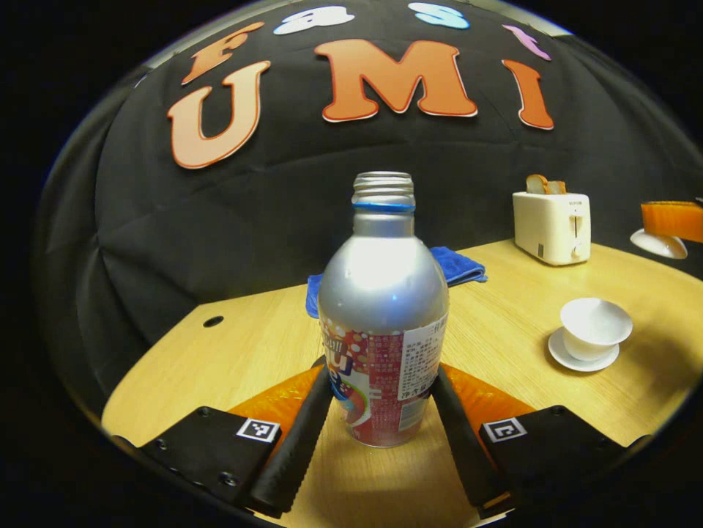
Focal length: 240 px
Operator: Please report the distance between the lens and the spot at x=542, y=203. In meters, please.
Robot: 0.328 m
Operator: Distance between the spot at x=196, y=200 and the spot at x=376, y=352 please
In meters, please.
Robot: 0.535 m
Operator: Does the spot at x=376, y=352 sit beyond the 0.1 m mark from the camera? True or false?
Robot: false
Operator: distance from camera to the spot at x=196, y=200? In meters, please.
Robot: 0.425 m
Operator: I'd like the distance from the camera to the spot at x=318, y=236. In meters, please.
Robot: 0.492 m
Operator: does the spot at x=496, y=146 sit closer to the lens than the spot at x=497, y=212 does
True or false?
Robot: true
Operator: From the camera, how far is the spot at x=338, y=172? In meters, please.
Robot: 0.439 m
